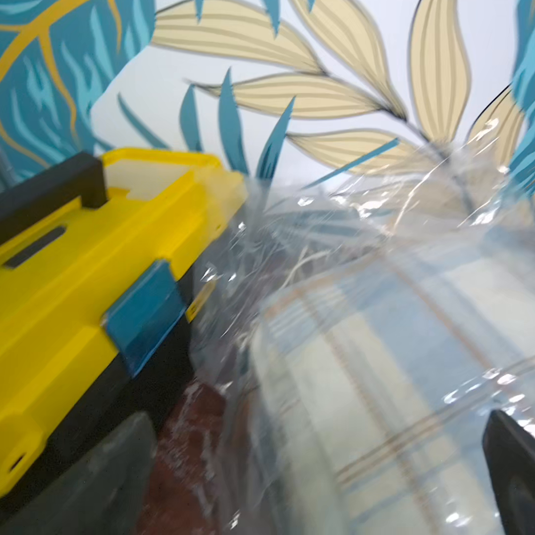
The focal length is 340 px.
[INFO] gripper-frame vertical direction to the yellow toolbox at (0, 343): down
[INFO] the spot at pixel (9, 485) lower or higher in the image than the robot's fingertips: lower
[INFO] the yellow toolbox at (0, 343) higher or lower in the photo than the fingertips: higher
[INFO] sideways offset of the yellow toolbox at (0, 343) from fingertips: 171 millimetres to the left
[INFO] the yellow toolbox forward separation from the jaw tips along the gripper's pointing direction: 74 millimetres
